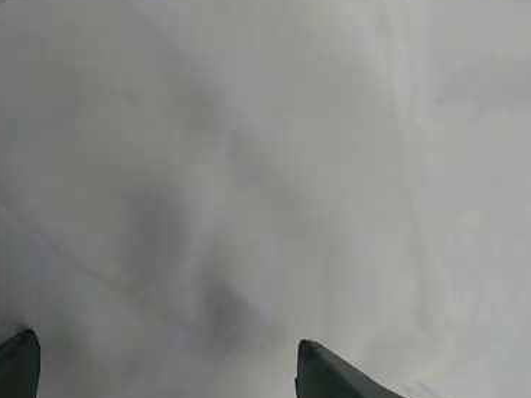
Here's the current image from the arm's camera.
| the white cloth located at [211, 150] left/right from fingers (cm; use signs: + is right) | 1 |
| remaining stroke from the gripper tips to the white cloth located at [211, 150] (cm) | 5 |
